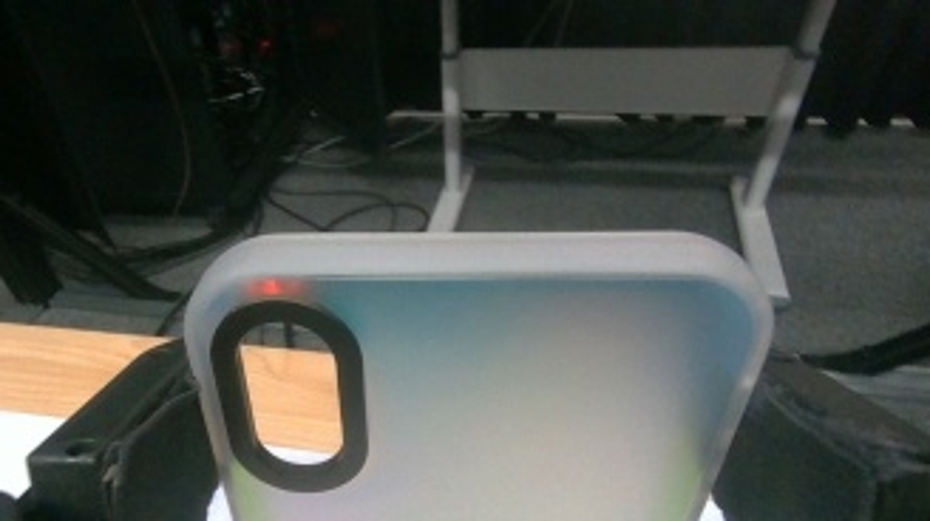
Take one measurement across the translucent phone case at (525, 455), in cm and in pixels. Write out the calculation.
True size ≈ 6.7 cm
Edge pixels: (216, 455), (724, 455)
Size in pixels = 724 - 216 = 508 px
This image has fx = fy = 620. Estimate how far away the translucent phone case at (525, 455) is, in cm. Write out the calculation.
Depth = focal length * true size / size in pixels = 620 * 6.7 / 508 = 8.2 cm
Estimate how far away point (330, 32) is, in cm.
159.6
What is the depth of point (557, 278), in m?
0.067
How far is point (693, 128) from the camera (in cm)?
187.8
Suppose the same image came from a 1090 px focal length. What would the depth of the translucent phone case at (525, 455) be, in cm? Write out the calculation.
Depth = focal length * true size / size in pixels = 1090 * 6.7 / 508 = 14.4 cm
